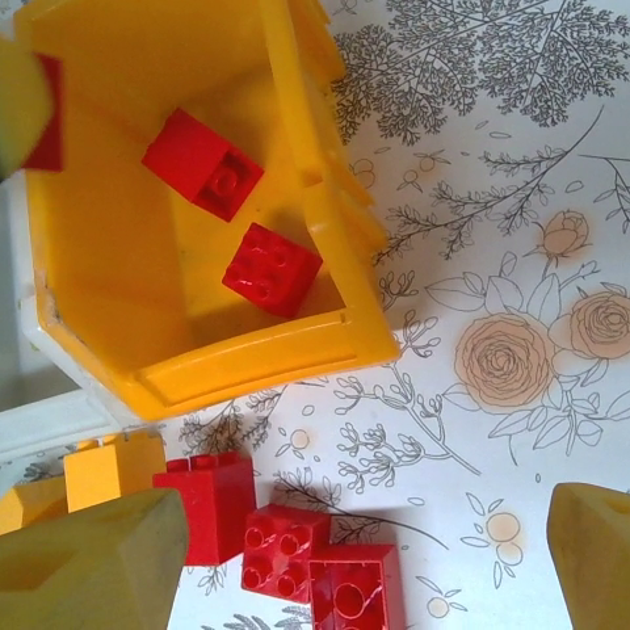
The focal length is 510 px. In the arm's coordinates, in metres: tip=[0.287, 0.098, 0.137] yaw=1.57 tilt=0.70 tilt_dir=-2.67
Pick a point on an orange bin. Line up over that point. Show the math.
Orange bin: at (130, 259)
Going straight down, the gripper lands at: (472, 450)
Error right in the image ≈ -0.141 m
Error up in the image ≈ 0.085 m
Image right, in the arm's axes = (cos(yaw), sin(yaw)) = (cos(1.57), sin(1.57)) = (0.001, 1.000)
Image up, in the arm's axes = (-sin(yaw), cos(yaw)) = (-1.000, 0.001)
Move = error right × image right + error up × image up = -0.141 × (0.001, 1.000) + 0.085 × (-1.000, 0.001) = (-0.085, -0.141) m
Target = tip + move = (0.287, 0.098) + (-0.085, -0.141) = (0.202, -0.043) m
Length of the move = √((-0.085)² + (-0.141)²) = 0.165 m
Lined up before the move (within 0.02 m)? 0.165 ≥ 0.02, so no
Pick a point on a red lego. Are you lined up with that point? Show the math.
Red lego: at (273, 269)
Going straight down, the gripper lands at: (472, 450)
Error right in the image ≈ -0.077 m
Error up in the image ≈ 0.077 m
Image right, in the arm's axes = (cos(yaw), sin(yaw)) = (cos(1.57), sin(1.57)) = (0.001, 1.000)
Image up, in the arm's axes = (-sin(yaw), cos(yaw)) = (-1.000, 0.001)
Move = error right × image right + error up × image up = -0.077 × (0.001, 1.000) + 0.077 × (-1.000, 0.001) = (-0.077, -0.077) m
Target = tip + move = (0.287, 0.098) + (-0.077, -0.077) = (0.210, 0.021) m
Length of the move = √((-0.077)² + (-0.077)²) = 0.109 m
Lined up (within 0.02 m)? 0.109 ≥ 0.02, so no
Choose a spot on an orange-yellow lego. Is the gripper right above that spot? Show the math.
Orange-yellow lego: at (113, 469)
Going straight down, the gripper lands at: (472, 450)
Error right in the image ≈ -0.154 m
Error up in the image ≈ -0.008 m
Image right, in the arm's axes = (cos(yaw), sin(yaw)) = (cos(1.57), sin(1.57)) = (0.001, 1.000)
Image up, in the arm's axes = (-sin(yaw), cos(yaw)) = (-1.000, 0.001)
Move = error right × image right + error up × image up = -0.154 × (0.001, 1.000) + (-0.008) × (-1.000, 0.001) = (0.008, -0.154) m
Target = tip + move = (0.287, 0.098) + (0.008, -0.154) = (0.295, -0.056) m
Length of the move = √(0.008² + (-0.154)²) = 0.154 m
Lined up (within 0.02 m)? 0.154 ≥ 0.02, so no
